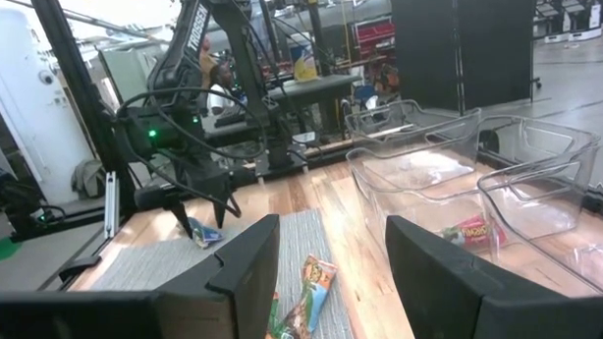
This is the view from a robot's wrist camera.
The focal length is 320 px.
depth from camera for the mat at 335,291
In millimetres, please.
361
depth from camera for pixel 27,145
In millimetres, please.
3453
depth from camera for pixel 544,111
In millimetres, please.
3279
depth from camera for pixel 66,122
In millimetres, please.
3650
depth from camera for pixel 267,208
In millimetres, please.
617
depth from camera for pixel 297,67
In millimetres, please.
1476
